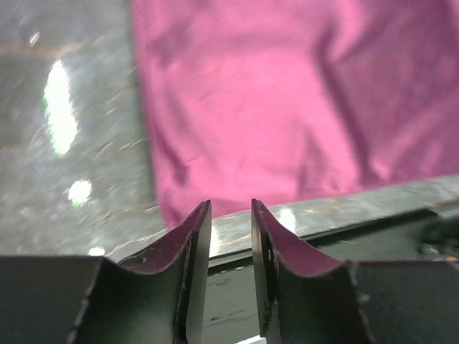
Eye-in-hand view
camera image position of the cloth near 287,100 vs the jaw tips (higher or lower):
higher
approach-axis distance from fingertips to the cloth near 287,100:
111 millimetres
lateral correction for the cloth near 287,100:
right
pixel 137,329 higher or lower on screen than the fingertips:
lower
